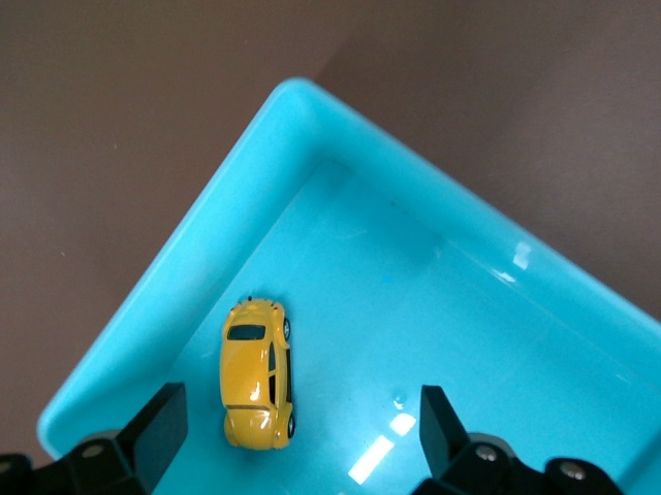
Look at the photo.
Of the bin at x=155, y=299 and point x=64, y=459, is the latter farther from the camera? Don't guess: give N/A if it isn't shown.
no
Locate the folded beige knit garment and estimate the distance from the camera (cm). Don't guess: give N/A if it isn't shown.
N/A
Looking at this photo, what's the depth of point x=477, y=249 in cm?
26.0
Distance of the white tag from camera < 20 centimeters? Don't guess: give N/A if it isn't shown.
N/A
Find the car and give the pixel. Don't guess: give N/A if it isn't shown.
x=256, y=372
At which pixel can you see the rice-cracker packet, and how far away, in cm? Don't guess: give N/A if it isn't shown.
N/A
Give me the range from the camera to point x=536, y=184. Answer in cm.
27.7
